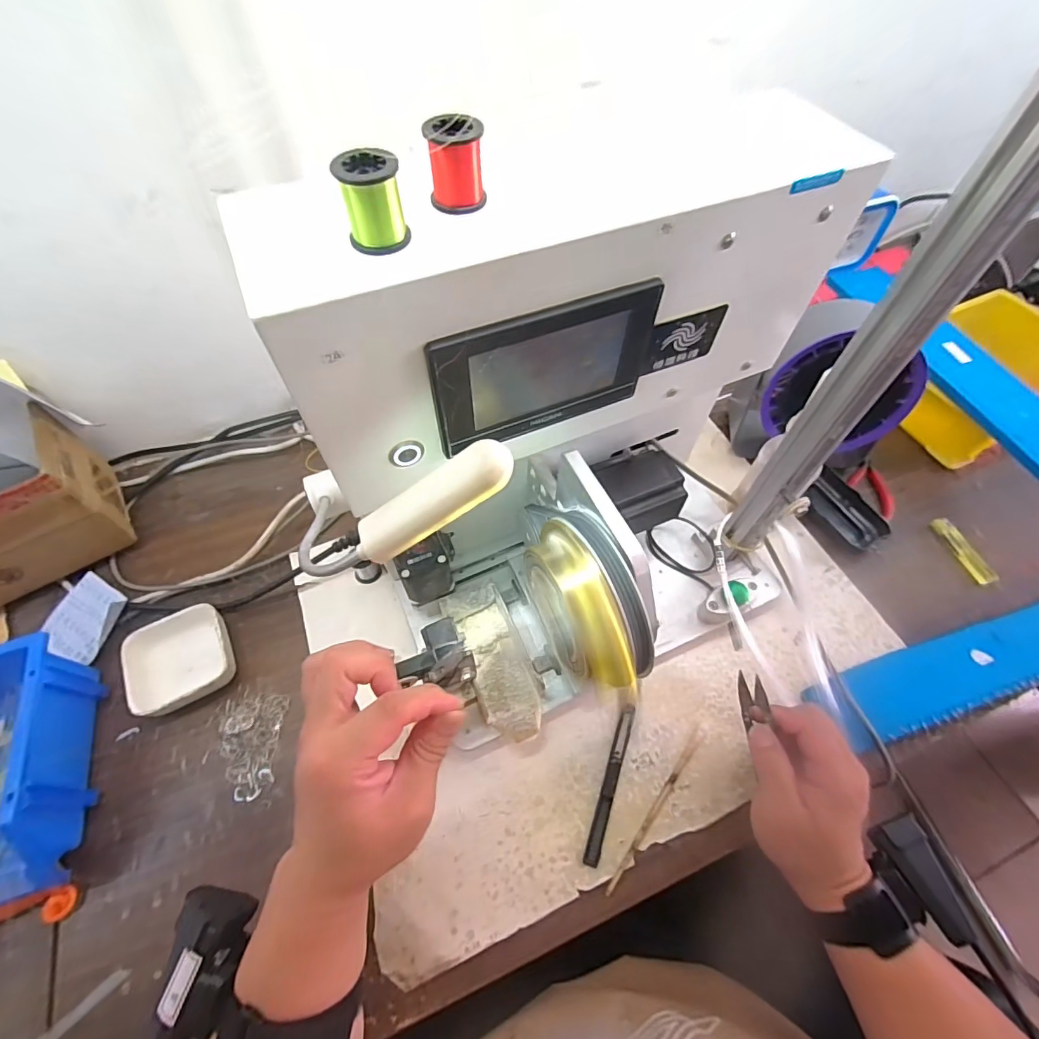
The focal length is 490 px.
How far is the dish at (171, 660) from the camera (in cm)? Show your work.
Opposite edges: (123, 685), (230, 637)
Physical size ≈ 10.8 cm
Size in pixels = √((230 - 123)² + (685 - 637)²) = 117 px
Distance = focal length × physical size / size in pixels = 490 × 10.8 / 117 = 45.2 cm
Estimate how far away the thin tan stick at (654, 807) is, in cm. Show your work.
Opposite edges: (699, 731), (607, 896)
Physical size ≈ 15.6 cm
Size in pixels = √((699 - 607)² + (896 - 731)²) = 189 px
Distance = focal length × physical size / size in pixels = 490 × 15.6 / 189 = 40.4 cm
